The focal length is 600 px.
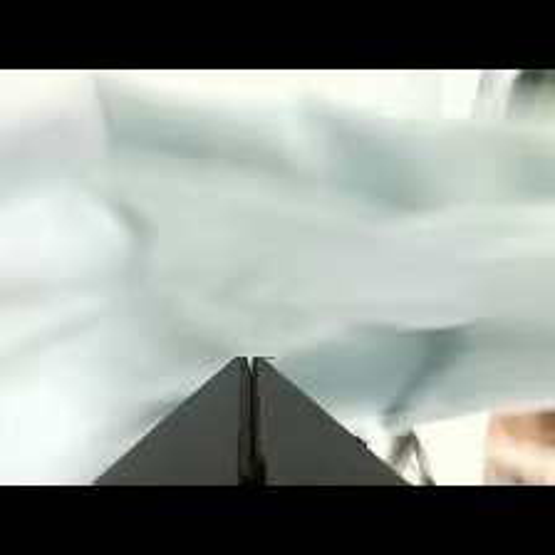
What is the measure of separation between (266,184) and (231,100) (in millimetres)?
53

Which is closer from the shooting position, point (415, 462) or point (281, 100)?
point (281, 100)

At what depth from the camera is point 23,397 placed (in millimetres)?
228

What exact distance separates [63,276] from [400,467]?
0.435 m

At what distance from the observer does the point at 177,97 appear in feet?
0.862

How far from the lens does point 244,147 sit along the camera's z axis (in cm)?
30.6

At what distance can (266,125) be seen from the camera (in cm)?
31.8

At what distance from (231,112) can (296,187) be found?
72mm

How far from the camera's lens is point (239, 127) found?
30.0cm

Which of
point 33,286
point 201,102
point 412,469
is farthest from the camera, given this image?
point 412,469

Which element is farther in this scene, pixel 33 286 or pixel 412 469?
pixel 412 469

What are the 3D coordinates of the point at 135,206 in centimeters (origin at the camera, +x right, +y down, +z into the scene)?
(-5.2, -3.4, 25.4)

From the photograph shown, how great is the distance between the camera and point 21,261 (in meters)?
0.215

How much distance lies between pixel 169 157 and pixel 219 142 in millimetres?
35

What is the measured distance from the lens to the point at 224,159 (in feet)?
0.968

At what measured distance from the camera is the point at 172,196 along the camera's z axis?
27.1cm

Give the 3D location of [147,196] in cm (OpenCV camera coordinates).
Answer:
(-4.8, -3.9, 25.9)

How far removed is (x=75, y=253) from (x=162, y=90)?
8.0cm

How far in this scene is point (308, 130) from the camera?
35.1 centimetres

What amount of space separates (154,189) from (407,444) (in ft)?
1.396

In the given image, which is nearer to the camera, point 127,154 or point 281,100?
point 127,154

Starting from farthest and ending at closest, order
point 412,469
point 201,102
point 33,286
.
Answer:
point 412,469 > point 201,102 > point 33,286

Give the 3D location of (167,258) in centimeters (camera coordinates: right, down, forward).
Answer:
(-4.2, -1.3, 27.6)
